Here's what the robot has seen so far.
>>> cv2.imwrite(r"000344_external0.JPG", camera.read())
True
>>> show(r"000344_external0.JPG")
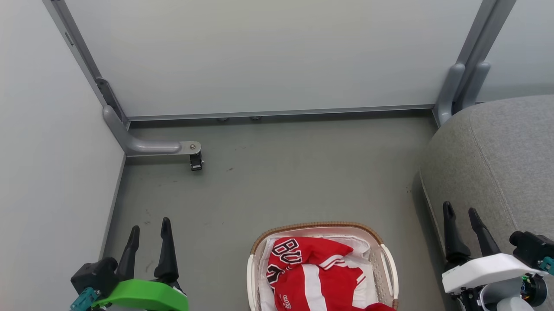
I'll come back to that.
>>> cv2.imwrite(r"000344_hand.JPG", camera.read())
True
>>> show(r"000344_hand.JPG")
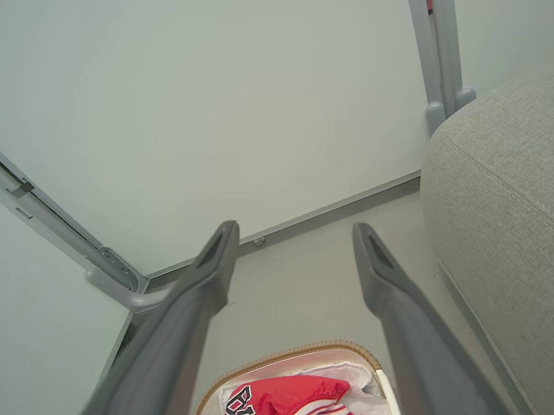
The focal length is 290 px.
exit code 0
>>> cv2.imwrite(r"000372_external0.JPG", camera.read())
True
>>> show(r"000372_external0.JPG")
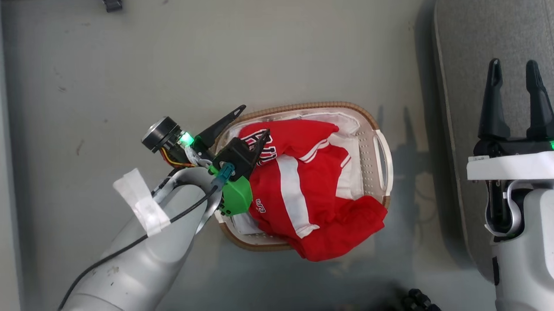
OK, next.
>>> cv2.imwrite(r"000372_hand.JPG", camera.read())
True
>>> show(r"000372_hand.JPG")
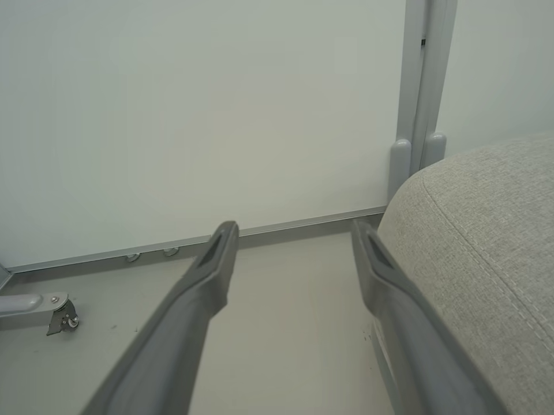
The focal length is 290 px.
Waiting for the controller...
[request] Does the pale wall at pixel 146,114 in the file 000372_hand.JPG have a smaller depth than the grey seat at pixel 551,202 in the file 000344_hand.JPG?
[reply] Nope.
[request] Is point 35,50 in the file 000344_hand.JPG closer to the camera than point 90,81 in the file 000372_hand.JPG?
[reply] Nope.
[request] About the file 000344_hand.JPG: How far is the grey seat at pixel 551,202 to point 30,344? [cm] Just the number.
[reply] 79.8
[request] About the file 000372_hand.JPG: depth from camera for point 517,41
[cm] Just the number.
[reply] 40.4
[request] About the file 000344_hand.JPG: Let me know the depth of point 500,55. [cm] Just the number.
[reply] 50.7
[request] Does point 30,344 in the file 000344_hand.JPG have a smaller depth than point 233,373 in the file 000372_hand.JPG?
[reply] Nope.
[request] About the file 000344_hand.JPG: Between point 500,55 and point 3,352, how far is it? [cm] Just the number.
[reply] 106.4
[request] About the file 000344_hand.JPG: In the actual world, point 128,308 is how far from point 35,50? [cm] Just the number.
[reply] 60.2
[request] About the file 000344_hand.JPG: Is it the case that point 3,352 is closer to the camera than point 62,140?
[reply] Yep.
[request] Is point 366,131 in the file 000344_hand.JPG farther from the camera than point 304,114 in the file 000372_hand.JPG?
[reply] Yep.
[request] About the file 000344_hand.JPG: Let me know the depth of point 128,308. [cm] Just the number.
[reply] 74.0
